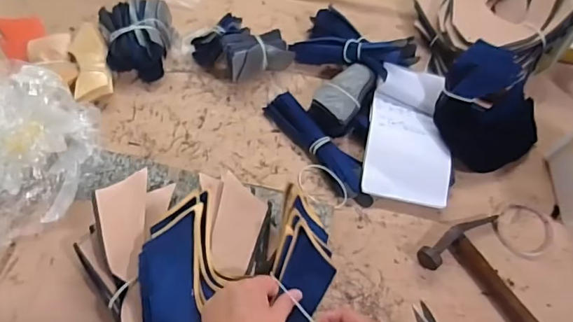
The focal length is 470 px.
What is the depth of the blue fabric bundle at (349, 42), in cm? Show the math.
Edges: (295, 42), (411, 65)
True span: about 19.9 cm
Span in pixels = sqrt((411 - 295)^2 + (65 - 42)^2) = 118 px
Depth = focal length * true span / span in pixels = 470 * 19.9 / 118 = 79.3 cm
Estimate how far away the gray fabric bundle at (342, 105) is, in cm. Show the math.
Edges: (366, 66), (322, 130)
True span: about 12.5 cm
Span in pixels = sqrt((366 - 322)^2 + (130 - 66)^2) = 78 px
Depth = focal length * true span / span in pixels = 470 * 12.5 / 78 = 75.3 cm
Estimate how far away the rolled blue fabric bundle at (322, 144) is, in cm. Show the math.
Edges: (272, 100), (373, 200)
True span: about 22.0 cm
Span in pixels = sqrt((373 - 272)^2 + (200 - 100)^2) = 142 px
Depth = focal length * true span / span in pixels = 470 * 22.0 / 142 = 72.8 cm
